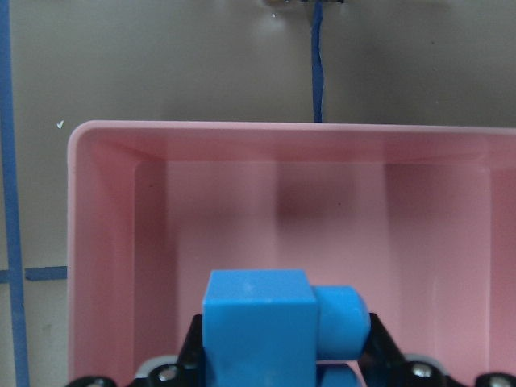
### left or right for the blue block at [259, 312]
Left.

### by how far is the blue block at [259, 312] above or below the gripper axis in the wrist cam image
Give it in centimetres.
Up by 2.4 cm.

